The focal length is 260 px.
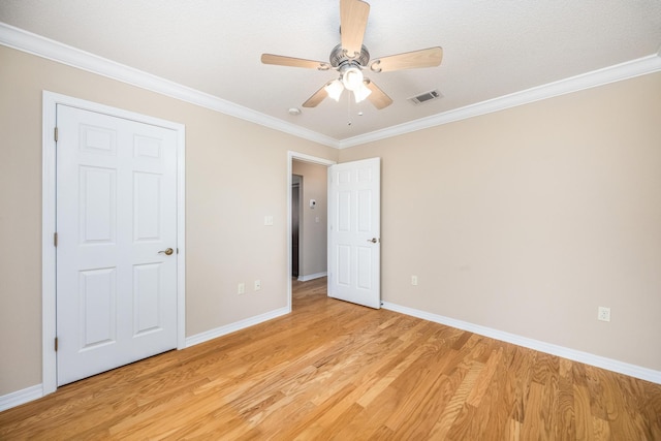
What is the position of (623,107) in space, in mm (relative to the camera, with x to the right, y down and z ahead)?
(2366, -910, 2086)

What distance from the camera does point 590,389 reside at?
1.88m

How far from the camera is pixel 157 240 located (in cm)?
231

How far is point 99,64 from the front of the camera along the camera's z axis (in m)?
1.99

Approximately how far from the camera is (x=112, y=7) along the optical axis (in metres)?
1.50

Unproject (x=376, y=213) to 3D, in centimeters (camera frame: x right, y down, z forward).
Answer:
(63, -10, 352)

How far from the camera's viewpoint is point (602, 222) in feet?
7.08

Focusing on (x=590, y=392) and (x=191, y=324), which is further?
(x=191, y=324)

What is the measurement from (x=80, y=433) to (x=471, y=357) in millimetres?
2822

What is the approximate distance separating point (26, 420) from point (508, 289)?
12.6ft

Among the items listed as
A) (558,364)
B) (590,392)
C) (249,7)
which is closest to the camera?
(249,7)

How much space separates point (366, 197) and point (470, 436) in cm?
266

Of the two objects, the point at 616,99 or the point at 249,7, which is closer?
the point at 249,7

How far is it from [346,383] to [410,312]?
1.63 metres

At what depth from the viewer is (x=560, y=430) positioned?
5.01 feet

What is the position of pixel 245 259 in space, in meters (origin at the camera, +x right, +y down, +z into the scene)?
(-0.97, 0.45, 2.95)

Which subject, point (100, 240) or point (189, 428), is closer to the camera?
point (189, 428)

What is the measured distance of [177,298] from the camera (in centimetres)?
244

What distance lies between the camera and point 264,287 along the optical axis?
3.14m

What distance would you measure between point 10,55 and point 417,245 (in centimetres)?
384

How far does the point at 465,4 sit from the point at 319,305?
11.1 ft

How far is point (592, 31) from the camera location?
1.67m

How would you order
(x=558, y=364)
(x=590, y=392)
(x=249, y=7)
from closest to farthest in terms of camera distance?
1. (x=249, y=7)
2. (x=590, y=392)
3. (x=558, y=364)
